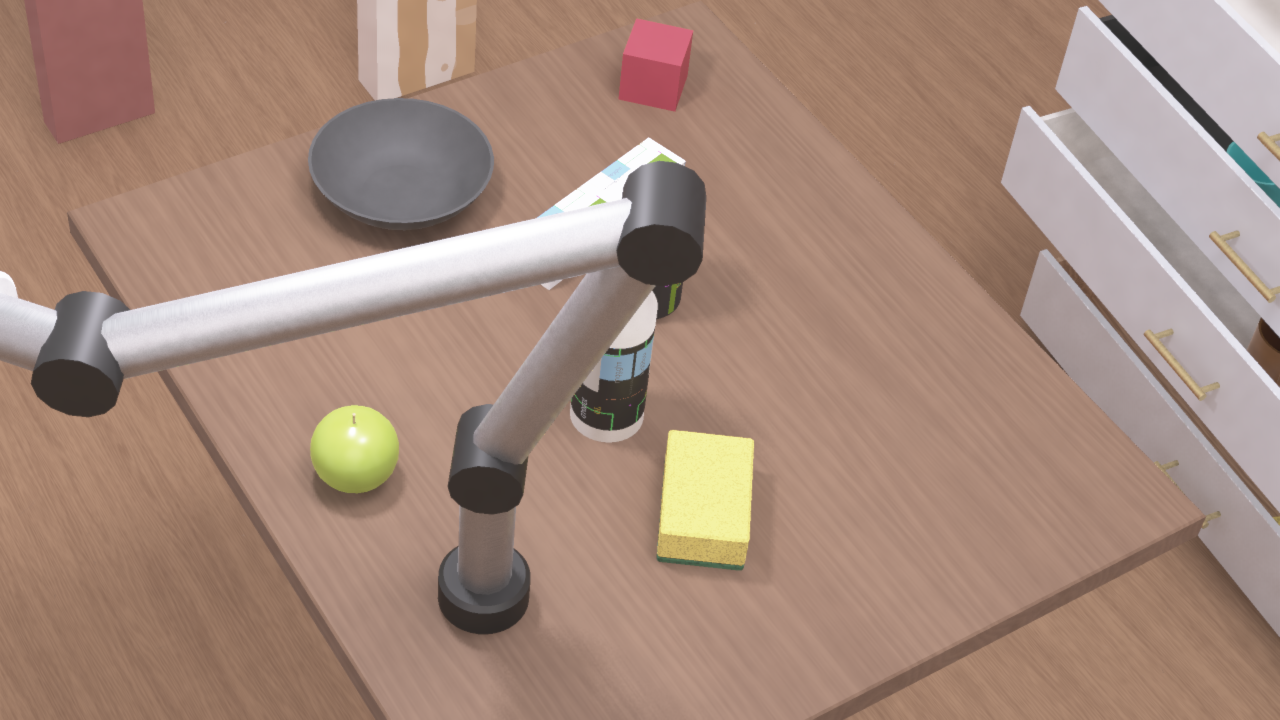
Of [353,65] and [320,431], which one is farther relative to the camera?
[353,65]

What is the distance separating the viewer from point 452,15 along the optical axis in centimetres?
331.1

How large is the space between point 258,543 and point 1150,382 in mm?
1214

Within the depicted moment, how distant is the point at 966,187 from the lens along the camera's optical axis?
333.9 cm

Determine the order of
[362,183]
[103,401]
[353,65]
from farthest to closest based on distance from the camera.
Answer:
[353,65] → [362,183] → [103,401]

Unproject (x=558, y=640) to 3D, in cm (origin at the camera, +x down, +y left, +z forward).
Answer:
(21.5, 6.2, 162.3)

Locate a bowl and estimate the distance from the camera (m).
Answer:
(401, 162), 1.965 m

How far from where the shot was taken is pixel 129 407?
289.4 cm

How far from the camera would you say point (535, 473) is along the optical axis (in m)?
1.733

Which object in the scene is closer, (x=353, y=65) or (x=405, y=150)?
(x=405, y=150)

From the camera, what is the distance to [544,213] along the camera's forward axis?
6.184 feet

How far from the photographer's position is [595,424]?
1.747 metres

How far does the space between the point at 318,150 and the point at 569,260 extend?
66.1 centimetres

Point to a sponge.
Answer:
(706, 500)

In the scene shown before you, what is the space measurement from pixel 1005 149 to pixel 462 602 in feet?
6.621

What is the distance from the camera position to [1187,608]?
2.810m

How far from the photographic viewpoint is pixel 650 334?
5.537 ft

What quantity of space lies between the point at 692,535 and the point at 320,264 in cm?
44.9

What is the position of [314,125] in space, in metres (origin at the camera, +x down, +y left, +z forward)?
(-0.367, 0.509, 3.311)
